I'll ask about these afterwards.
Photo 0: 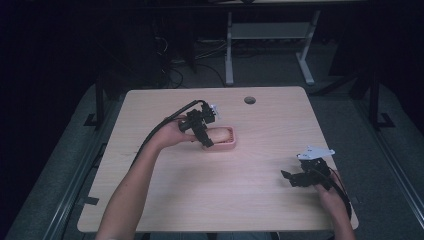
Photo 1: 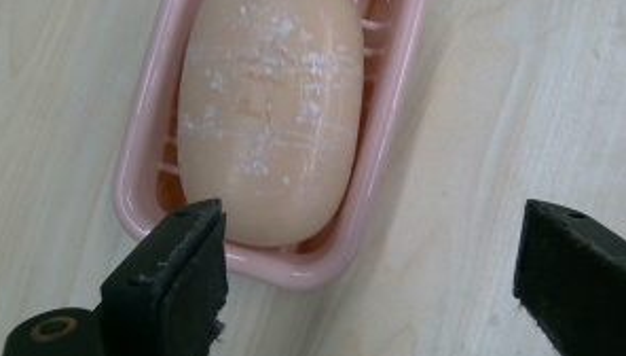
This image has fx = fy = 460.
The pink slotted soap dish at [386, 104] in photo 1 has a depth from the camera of 14.9 cm.
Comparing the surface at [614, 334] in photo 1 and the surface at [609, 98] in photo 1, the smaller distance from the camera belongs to the surface at [614, 334] in photo 1.
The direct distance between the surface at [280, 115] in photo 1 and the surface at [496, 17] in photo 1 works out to 10.0 cm.
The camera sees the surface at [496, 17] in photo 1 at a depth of 17.8 cm.
